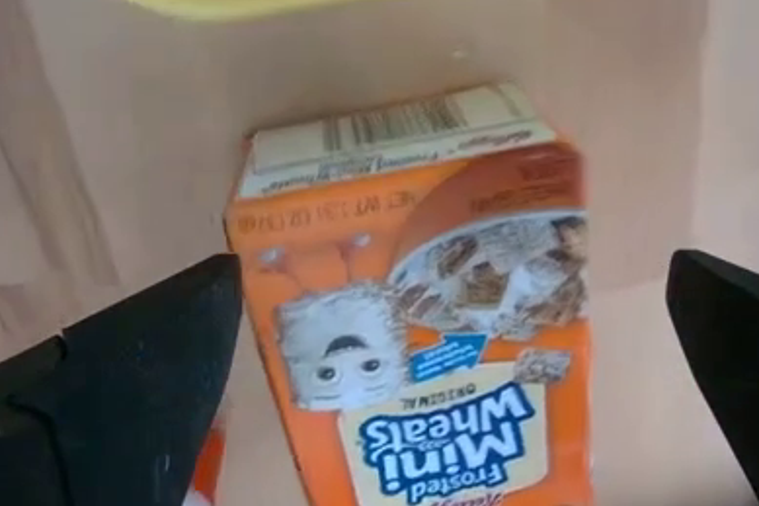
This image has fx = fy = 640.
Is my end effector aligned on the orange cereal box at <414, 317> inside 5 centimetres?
yes
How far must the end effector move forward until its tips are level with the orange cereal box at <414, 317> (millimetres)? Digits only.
24
